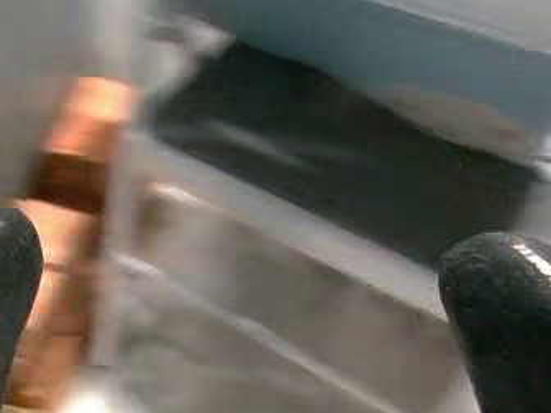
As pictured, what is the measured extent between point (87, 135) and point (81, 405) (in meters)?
0.39

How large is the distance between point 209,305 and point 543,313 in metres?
0.72

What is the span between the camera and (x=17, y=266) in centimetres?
8.8

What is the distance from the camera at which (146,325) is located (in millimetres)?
978

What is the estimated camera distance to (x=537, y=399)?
0.271 feet

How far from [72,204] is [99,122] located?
0.13 metres

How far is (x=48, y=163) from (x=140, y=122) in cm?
31.0

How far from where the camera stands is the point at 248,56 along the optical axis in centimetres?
75.6

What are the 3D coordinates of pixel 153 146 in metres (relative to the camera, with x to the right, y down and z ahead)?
(-0.124, -0.061, 0.664)

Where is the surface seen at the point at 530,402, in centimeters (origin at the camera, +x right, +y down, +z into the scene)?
(3.0, 2.4, 8.4)

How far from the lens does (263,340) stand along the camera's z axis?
77.4 centimetres

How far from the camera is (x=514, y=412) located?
8.7 centimetres

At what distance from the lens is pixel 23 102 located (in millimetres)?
792

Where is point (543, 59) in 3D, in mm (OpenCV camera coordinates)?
(180, -99, 480)

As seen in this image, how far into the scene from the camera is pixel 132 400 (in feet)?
2.90

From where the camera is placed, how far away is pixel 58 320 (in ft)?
2.59

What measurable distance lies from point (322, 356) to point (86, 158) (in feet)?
1.49
